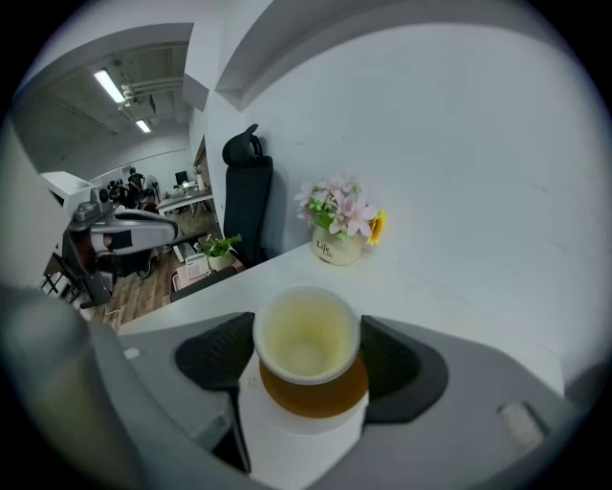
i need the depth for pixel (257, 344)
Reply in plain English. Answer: Around 3.0 in.
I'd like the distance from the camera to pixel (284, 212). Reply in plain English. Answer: The camera is 25.3 in from pixel (284, 212).
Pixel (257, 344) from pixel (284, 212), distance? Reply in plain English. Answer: It's about 23.9 in.
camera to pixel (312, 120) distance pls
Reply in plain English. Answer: Depth: 14.1 in.
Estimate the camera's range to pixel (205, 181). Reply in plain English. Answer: Its depth is about 72.3 in.
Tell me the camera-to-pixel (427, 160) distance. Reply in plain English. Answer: It's about 7.9 in away.
